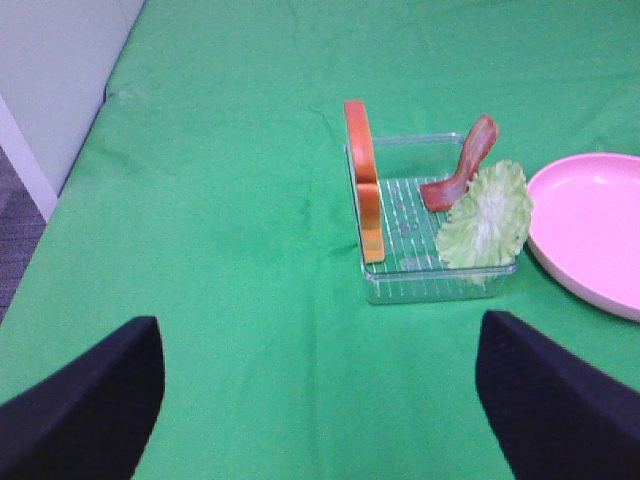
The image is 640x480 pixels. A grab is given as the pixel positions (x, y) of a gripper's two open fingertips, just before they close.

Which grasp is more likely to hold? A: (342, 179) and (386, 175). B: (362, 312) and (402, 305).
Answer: A

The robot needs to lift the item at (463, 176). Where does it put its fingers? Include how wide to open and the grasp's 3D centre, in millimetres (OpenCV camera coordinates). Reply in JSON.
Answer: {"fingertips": [[438, 204], [537, 222]], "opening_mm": 87, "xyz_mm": [156, -5, 457]}

